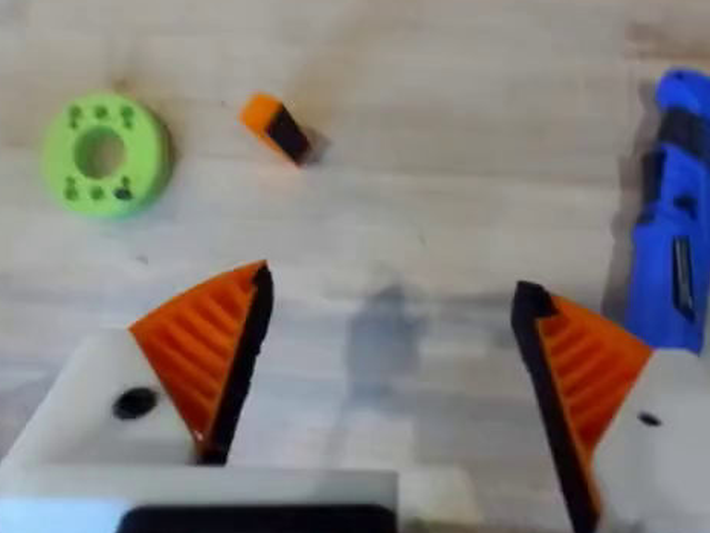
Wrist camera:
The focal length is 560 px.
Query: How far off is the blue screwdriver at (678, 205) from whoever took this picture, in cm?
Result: approx. 33 centimetres
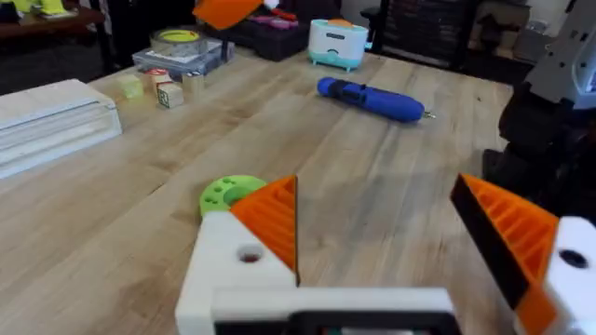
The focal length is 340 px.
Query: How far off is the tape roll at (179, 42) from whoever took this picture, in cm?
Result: approx. 68 centimetres
